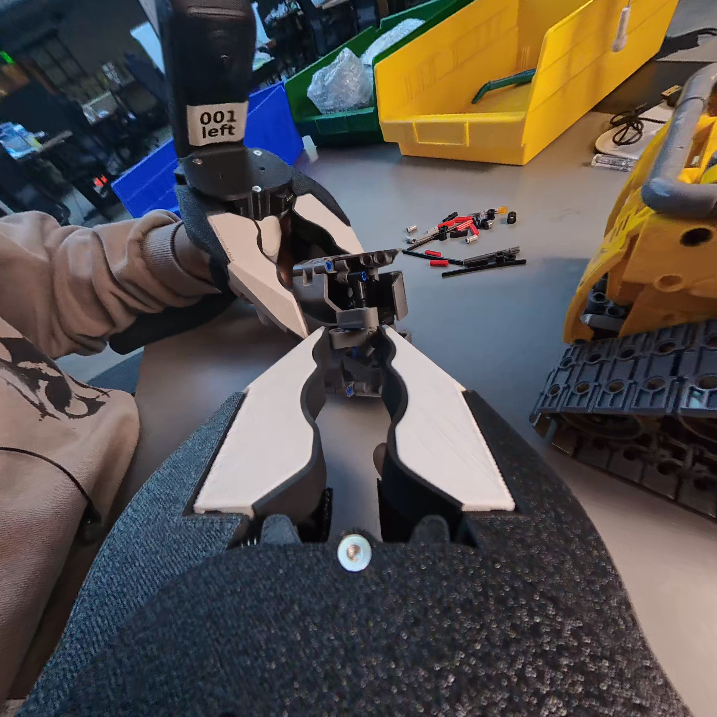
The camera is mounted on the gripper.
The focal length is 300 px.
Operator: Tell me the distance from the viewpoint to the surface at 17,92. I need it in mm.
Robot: Estimated at 3519 millimeters.
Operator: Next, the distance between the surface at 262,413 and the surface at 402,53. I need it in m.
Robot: The distance is about 0.495 meters.
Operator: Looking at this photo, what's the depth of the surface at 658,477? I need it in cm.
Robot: Looks like 13.2 centimeters.
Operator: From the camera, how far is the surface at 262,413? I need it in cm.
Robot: That's 8.5 centimeters.
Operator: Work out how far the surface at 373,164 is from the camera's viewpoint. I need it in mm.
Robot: Somewhere near 448 millimeters.
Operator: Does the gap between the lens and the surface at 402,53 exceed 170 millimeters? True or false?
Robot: true
